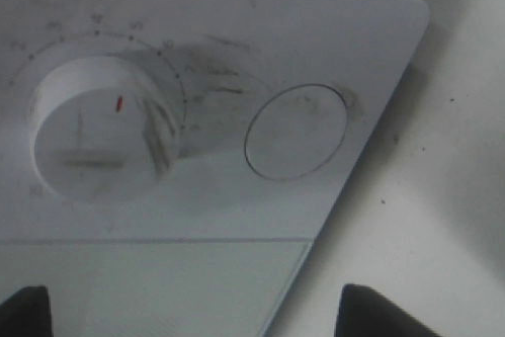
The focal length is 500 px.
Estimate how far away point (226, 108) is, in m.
0.14
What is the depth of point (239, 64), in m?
0.14
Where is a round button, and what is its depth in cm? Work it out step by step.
Location: (298, 130)
Edges: (251, 167), (341, 99)
Span in the image = sqrt((341 - 251)**2 + (167 - 99)**2) = 113 px
Physical span ~ 3.4 cm
Depth = focal length * physical span / span in the image = 500 * 3.4 / 113 = 15.0 cm
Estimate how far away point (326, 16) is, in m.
0.14
